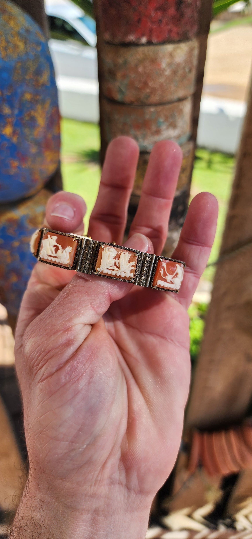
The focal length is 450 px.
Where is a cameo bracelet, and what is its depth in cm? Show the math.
Position in the image: (106, 260)
Edges: (30, 242), (182, 278)
Apparent size = sqrt((182 - 30)^2 + (278 - 242)^2) = 156 px
Actual size ≈ 8.2 cm
Distance from the camera = focal length * actual size / apparent size = 450 * 8.2 / 156 = 23.7 cm
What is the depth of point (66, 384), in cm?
22.2
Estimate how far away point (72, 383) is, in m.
0.222
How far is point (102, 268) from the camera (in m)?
0.228
